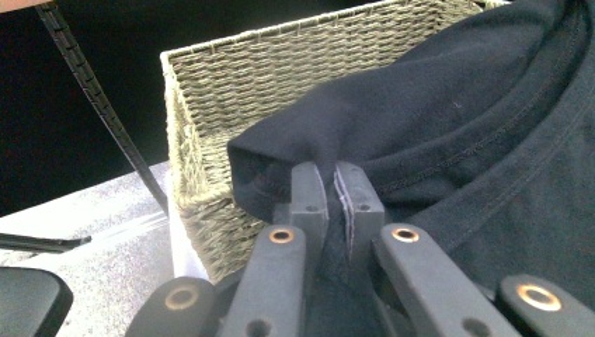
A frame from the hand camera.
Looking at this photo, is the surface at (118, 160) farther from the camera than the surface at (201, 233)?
yes
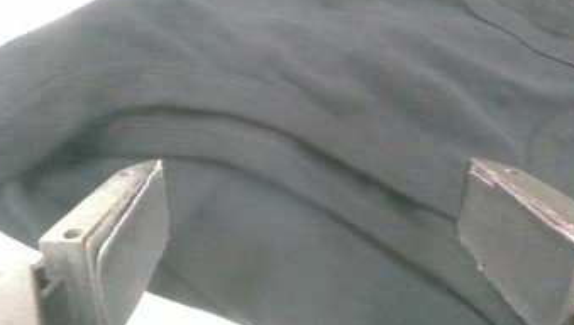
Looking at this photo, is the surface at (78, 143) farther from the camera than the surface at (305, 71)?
no
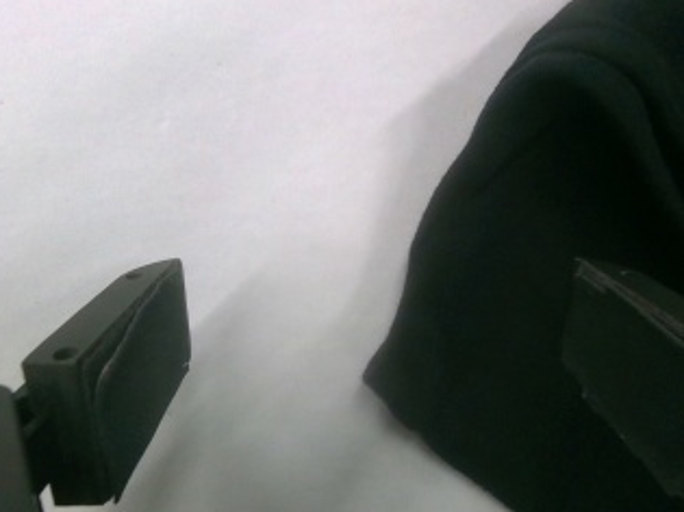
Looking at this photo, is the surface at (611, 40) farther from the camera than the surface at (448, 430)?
yes
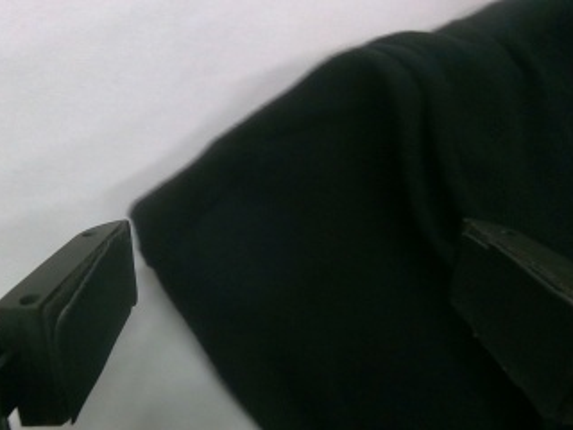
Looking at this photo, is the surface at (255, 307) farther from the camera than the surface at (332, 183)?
no
